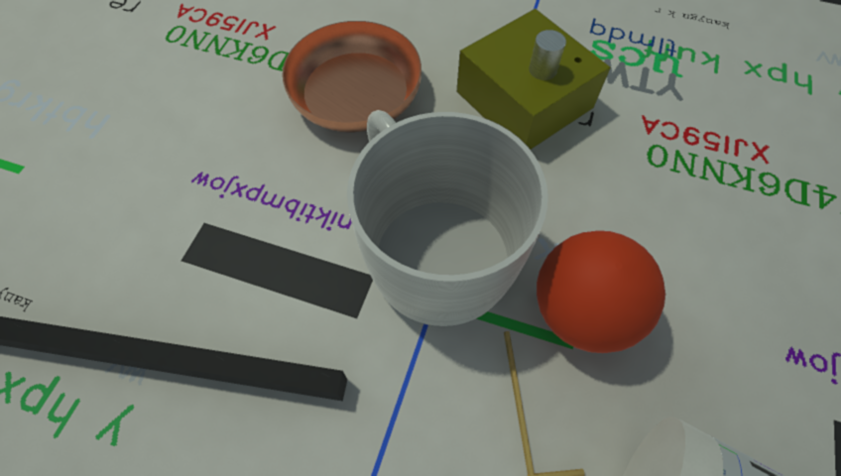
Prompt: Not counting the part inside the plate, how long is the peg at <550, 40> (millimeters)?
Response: About 24 millimetres

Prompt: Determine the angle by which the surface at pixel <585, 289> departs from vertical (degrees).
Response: About 54°

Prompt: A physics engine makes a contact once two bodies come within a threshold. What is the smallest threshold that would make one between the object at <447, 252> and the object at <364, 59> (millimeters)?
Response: About 23 millimetres

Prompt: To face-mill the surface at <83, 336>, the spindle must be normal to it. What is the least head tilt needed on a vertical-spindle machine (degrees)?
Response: About 0°

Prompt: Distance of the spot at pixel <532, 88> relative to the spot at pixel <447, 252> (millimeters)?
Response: About 118 millimetres

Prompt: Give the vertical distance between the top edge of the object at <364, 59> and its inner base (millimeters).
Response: About 20 millimetres

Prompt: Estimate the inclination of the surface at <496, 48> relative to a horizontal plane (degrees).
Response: About 0°

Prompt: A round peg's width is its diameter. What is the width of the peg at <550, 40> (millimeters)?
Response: About 18 millimetres

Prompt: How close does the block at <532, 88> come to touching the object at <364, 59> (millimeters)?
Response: About 26 millimetres

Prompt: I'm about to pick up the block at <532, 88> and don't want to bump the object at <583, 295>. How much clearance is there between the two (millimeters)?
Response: About 83 millimetres

